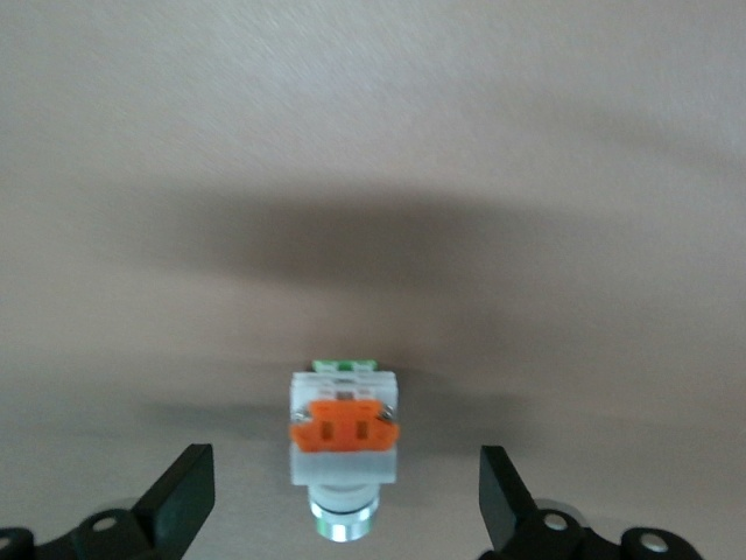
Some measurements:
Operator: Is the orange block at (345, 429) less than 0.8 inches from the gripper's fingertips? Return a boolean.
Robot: False
